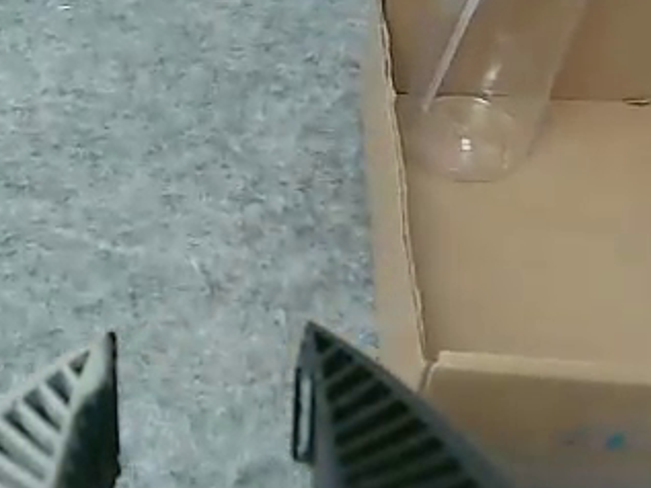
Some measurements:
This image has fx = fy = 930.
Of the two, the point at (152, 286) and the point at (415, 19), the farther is the point at (415, 19).
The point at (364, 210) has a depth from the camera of 305 millimetres.
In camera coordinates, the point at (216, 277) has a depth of 283 millimetres.
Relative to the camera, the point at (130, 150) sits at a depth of 306 millimetres.
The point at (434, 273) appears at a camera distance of 323 millimetres.
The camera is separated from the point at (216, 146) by 313 millimetres.
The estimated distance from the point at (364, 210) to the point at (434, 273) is 37 millimetres.
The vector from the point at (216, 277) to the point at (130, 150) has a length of 58 millimetres.
